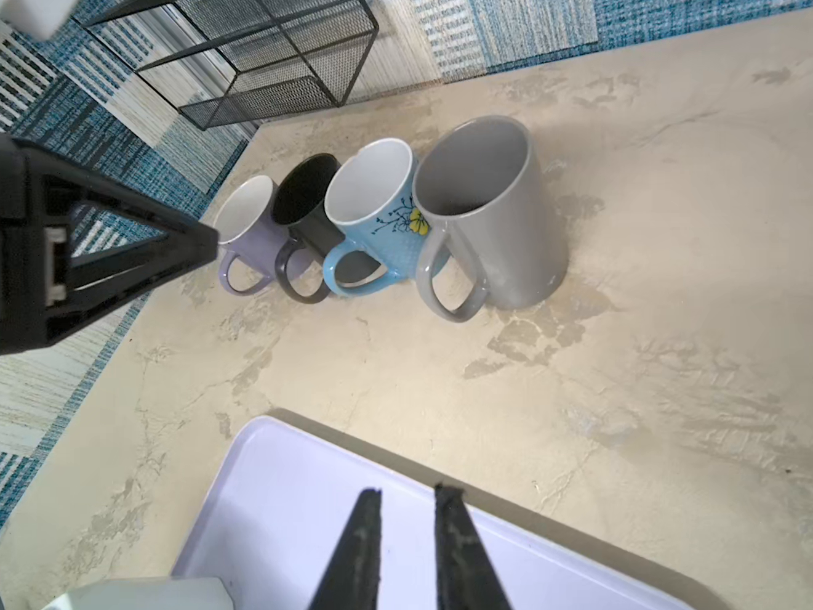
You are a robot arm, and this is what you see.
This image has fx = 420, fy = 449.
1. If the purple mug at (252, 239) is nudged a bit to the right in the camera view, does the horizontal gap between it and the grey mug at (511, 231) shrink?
yes
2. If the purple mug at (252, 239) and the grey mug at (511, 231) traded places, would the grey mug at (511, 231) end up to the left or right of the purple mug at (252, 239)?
left
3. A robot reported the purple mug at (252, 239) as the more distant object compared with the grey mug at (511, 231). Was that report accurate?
yes
